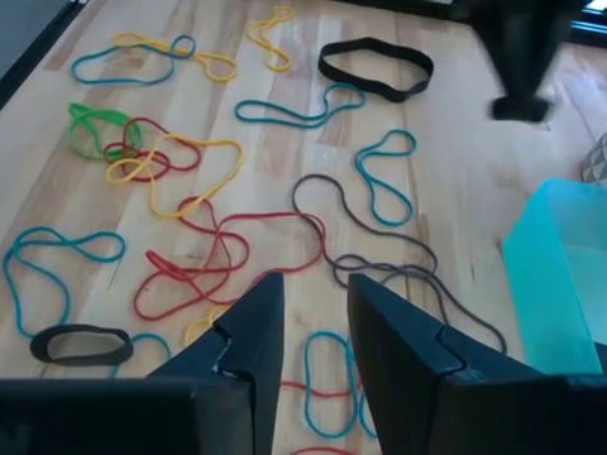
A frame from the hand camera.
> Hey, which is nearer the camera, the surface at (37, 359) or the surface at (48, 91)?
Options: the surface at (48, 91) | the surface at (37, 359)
the surface at (37, 359)
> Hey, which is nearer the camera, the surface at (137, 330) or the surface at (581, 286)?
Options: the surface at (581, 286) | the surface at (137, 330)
the surface at (137, 330)
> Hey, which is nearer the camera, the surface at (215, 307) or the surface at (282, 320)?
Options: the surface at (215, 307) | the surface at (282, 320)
the surface at (282, 320)
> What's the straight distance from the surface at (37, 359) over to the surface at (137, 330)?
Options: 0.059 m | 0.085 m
0.059 m
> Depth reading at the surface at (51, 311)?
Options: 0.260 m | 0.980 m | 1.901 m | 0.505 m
0.260 m
